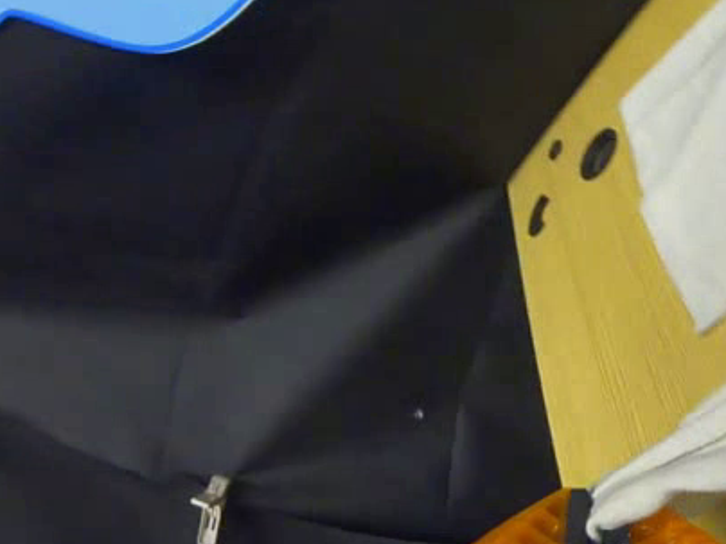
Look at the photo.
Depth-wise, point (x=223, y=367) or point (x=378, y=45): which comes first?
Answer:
point (x=378, y=45)
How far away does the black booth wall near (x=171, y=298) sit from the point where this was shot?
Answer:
26.5 inches
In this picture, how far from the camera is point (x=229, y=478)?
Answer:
26.1 inches
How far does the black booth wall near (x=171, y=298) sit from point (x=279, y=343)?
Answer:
5.7 inches
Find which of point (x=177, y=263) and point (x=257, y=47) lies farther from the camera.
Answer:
point (x=177, y=263)
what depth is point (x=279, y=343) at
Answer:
27.0 inches
